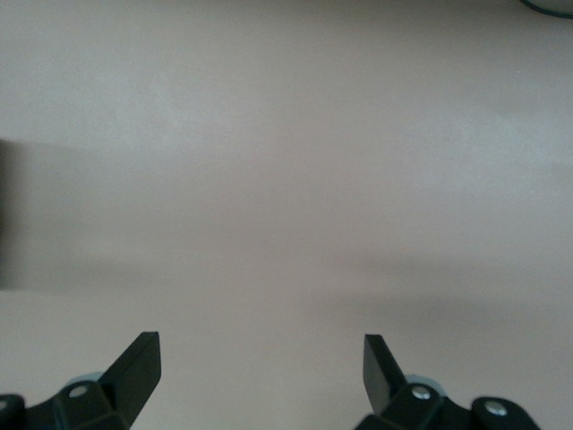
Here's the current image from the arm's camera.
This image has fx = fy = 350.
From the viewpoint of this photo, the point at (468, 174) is 22.0 inches away.
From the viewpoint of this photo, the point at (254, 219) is 22.4 inches away.
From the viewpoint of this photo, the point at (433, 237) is 22.5 inches away.
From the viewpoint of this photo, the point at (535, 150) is 21.8 inches away.
